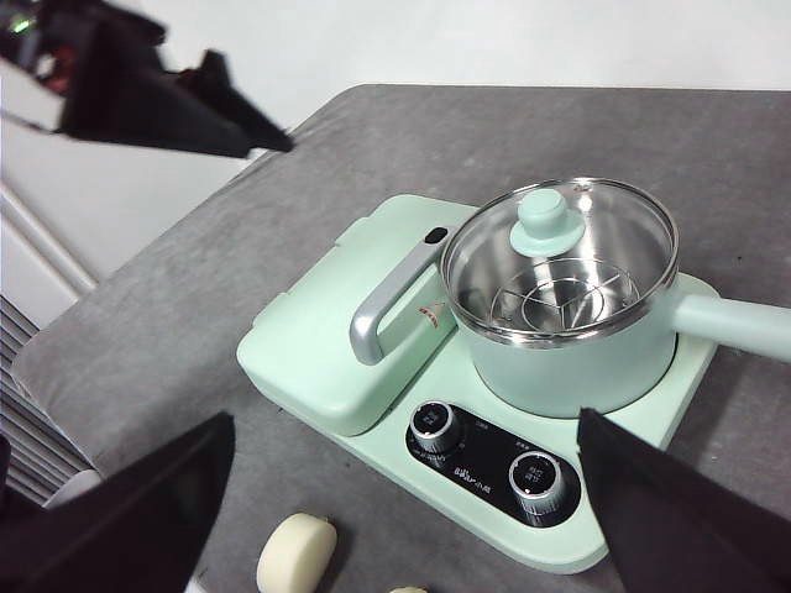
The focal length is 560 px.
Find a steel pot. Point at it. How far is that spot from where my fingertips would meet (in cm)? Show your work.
Where the fingertips would meet: at (409, 428), depth ≈ 12.3 cm
Steel pot: at (570, 305), depth ≈ 37.9 cm
Forward = object depth − fingertip depth = 37.9 − 12.3 = 25.6 cm
Right of the fingertips ≈ 11.1 cm
Down from the fingertips ≈ -2.2 cm
Straight-line distance = √(forward² + right² + down²) = √(25.6² + 11.1² + (-2.2)²) = 28.0 cm
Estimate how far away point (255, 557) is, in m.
0.45
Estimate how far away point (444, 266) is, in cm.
40.1
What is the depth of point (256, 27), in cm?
116.2
